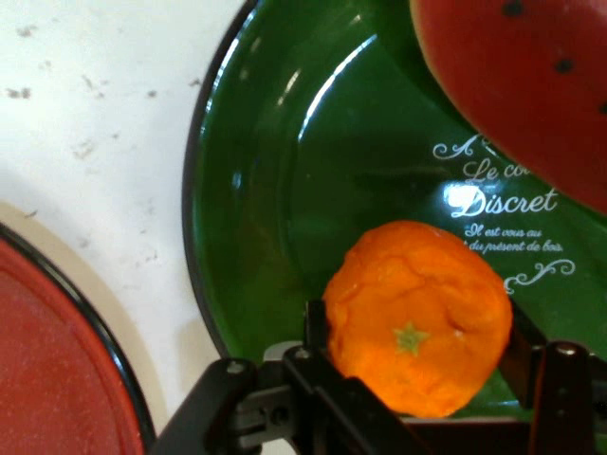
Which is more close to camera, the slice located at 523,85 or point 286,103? The slice located at 523,85 is the nearer one.
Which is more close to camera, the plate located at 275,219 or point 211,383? Point 211,383 is the nearer one.
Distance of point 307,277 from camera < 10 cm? No.
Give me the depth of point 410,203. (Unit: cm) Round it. About 22 cm from the camera.
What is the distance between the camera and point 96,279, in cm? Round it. That's 23 cm.
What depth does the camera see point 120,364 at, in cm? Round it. Maybe 20 cm.
